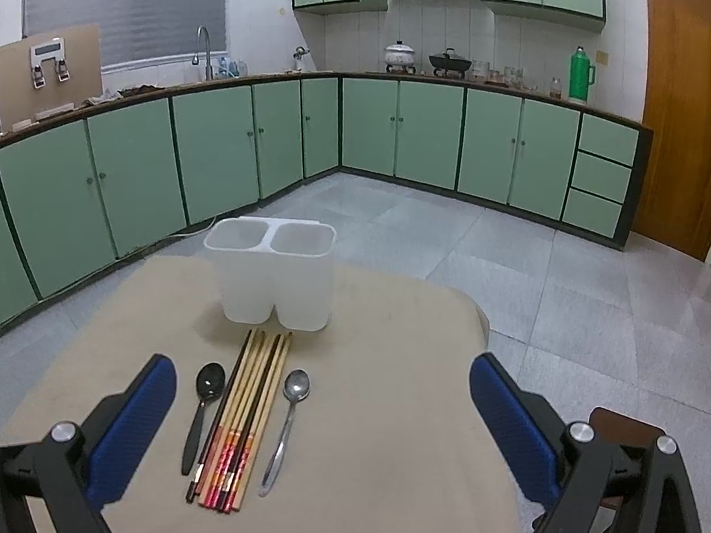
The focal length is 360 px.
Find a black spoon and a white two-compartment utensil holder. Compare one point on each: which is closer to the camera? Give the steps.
Black spoon: pixel (210, 380), depth ≈ 36.5 cm
White two-compartment utensil holder: pixel (275, 281), depth ≈ 41.6 cm
Comparison: 36.5 < 41.6
Closer to the camera: black spoon
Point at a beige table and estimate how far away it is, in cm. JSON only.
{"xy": [369, 489], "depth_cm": 26.8}
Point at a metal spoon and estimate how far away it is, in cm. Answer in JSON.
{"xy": [288, 428], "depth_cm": 32.5}
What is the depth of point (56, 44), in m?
1.038
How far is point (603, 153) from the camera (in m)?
1.476
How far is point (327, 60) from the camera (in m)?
2.897
